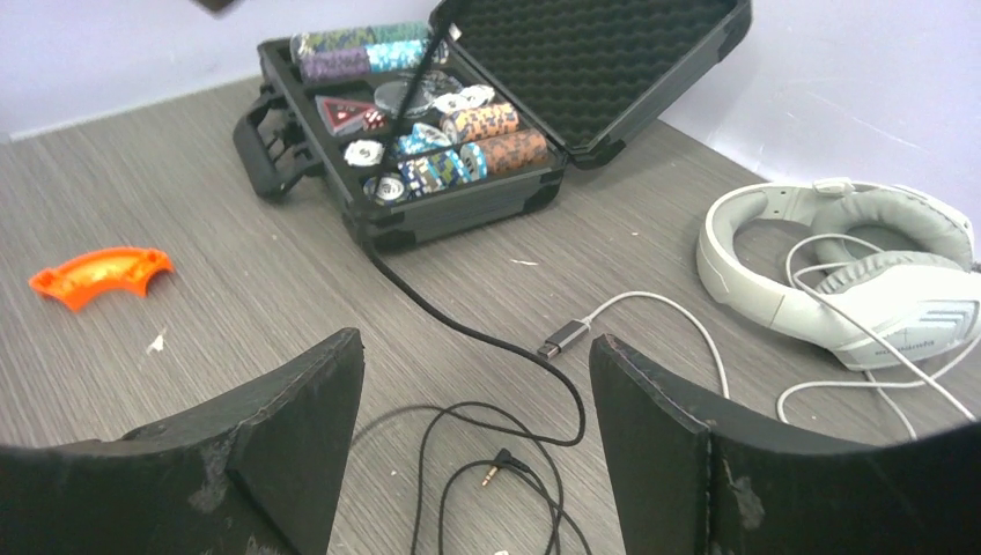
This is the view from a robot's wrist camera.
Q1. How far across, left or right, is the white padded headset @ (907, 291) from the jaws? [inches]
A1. Right by 11.9 inches

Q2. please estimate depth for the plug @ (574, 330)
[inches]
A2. Roughly 15.5 inches

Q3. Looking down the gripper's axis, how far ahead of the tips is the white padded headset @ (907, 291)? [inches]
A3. Roughly 5.4 inches

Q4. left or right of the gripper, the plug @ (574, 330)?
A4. Right

